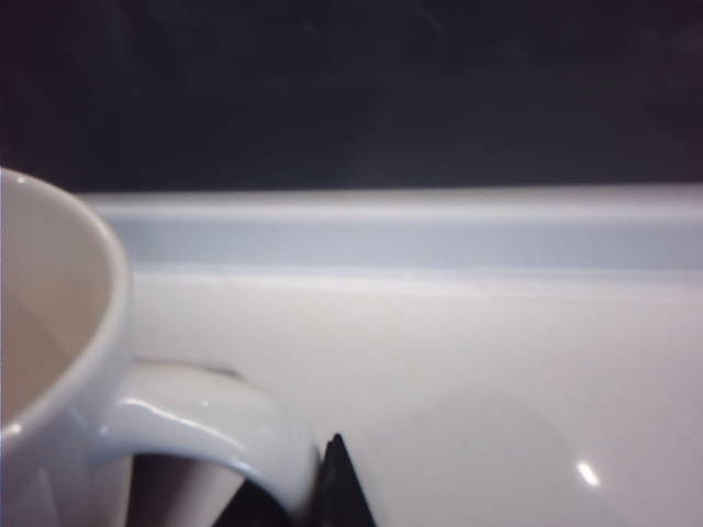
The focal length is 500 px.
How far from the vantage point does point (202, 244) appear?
0.37 meters

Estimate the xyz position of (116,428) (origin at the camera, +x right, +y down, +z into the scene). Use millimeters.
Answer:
(-38, 26, 78)

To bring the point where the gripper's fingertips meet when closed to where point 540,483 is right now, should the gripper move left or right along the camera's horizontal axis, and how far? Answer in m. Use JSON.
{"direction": "right", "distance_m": 0.090}

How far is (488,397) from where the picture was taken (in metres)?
0.27

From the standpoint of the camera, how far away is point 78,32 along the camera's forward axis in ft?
1.07

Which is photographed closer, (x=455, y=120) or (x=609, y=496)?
(x=609, y=496)

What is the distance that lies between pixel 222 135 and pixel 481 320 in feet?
0.71

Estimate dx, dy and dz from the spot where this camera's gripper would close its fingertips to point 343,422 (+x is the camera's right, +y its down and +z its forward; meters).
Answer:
(0.001, 0.046, 0.165)

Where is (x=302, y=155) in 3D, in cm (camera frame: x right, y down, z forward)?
(-3.8, -7.3, 34.3)

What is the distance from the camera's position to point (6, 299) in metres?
0.12

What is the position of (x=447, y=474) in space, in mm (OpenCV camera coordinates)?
(41, 97, 230)

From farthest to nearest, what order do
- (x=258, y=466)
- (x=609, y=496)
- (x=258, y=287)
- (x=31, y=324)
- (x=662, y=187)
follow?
(x=258, y=287), (x=662, y=187), (x=609, y=496), (x=31, y=324), (x=258, y=466)

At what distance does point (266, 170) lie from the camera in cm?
35.4

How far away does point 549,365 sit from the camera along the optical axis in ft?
0.93

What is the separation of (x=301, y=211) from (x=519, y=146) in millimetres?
151

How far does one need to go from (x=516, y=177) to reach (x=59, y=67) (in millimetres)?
317

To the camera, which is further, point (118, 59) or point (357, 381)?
point (118, 59)

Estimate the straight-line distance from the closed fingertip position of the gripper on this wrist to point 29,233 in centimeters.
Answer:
7.5

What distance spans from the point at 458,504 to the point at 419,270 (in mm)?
165

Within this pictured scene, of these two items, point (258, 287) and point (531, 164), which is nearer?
point (531, 164)

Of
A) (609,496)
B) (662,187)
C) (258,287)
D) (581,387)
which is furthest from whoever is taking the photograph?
(258,287)

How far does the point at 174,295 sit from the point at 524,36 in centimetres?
29.7

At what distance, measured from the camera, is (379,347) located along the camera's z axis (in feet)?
1.01

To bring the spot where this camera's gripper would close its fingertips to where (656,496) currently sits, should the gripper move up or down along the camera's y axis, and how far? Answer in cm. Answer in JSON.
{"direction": "down", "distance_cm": 6.2}

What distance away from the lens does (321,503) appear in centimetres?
7.9

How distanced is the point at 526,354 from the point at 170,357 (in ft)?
0.72

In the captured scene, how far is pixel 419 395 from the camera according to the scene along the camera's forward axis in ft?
0.89
